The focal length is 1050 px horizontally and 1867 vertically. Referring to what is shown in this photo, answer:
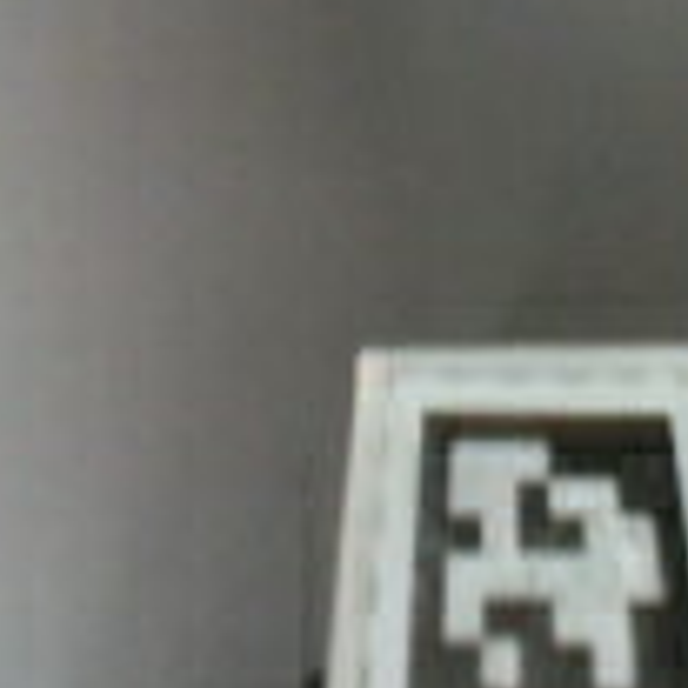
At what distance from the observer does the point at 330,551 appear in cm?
14.7

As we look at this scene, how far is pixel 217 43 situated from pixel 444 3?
0.088 feet

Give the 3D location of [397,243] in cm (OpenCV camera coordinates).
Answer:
(0.7, -0.7, 13.2)

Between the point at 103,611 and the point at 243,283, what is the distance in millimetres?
37

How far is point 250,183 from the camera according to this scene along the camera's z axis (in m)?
0.13

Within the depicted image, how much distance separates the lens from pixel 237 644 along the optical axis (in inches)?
6.03

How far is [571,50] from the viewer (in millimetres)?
122

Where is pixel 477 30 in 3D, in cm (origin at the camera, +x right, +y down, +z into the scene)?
(1.6, -2.1, 12.2)

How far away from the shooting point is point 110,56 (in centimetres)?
12.8

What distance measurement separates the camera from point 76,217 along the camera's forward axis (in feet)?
0.44

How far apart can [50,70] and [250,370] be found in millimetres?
32

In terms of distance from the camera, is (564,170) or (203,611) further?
(203,611)

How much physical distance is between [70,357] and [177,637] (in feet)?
0.09

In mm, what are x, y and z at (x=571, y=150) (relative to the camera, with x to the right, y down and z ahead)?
(28, -13, 126)

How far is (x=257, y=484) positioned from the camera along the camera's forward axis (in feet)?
0.47

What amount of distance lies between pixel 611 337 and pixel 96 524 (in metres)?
0.07

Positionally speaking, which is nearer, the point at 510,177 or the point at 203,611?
the point at 510,177

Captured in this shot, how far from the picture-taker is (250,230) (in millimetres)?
133

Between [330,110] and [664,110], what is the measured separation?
0.132 feet

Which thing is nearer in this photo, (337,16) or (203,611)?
(337,16)

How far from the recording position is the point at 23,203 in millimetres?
135
